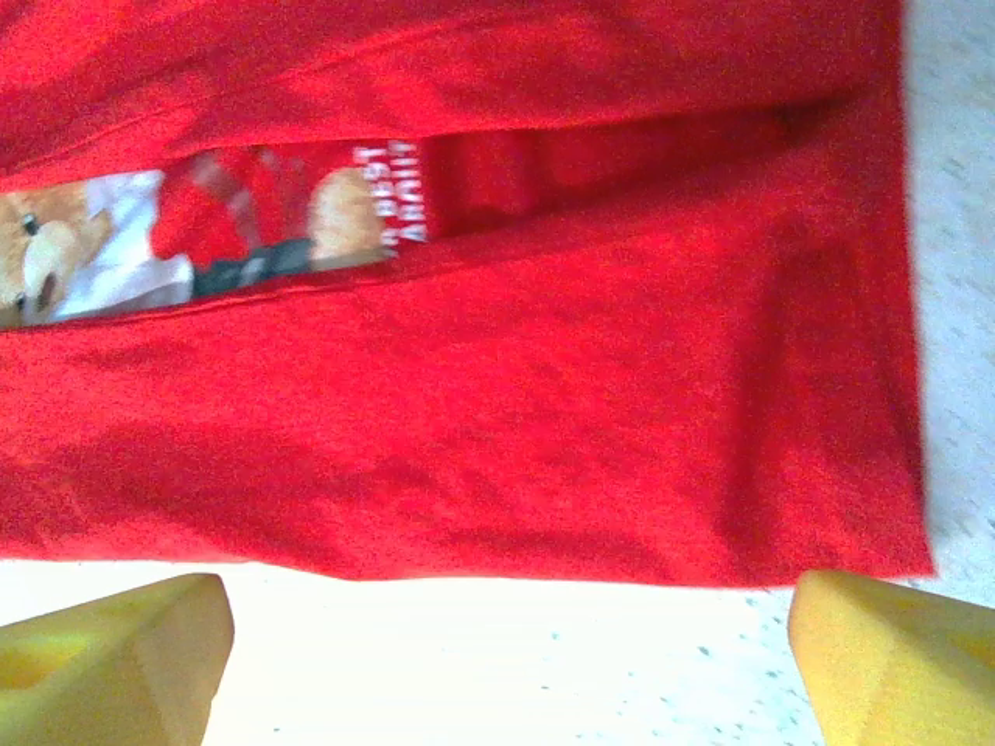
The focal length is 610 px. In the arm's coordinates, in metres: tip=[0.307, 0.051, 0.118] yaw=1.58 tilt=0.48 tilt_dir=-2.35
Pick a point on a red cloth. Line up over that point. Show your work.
Red cloth: at (638, 373)
Going straight down, the gripper lands at: (616, 458)
Offset right in the image ≈ 0.006 m
Offset up in the image ≈ 0.025 m
Image right, in the arm's axes = (cos(yaw), sin(yaw)) = (cos(1.58), sin(1.58)) = (-0.009, 1.000)
Image up, in the arm's axes = (-sin(yaw), cos(yaw)) = (-1.000, -0.009)
Move = offset right × image right + offset up × image up = 0.006 × (-0.009, 1.000) + 0.025 × (-1.000, -0.009) = (-0.025, 0.006) m
New position = tip + move = (0.307, 0.051) + (-0.025, 0.006) = (0.282, 0.057) m
Distance to move = √((-0.025)² + 0.006²) = 0.026 m
Lined up to begin with (within 0.02 m)? 0.026 ≥ 0.02, so no
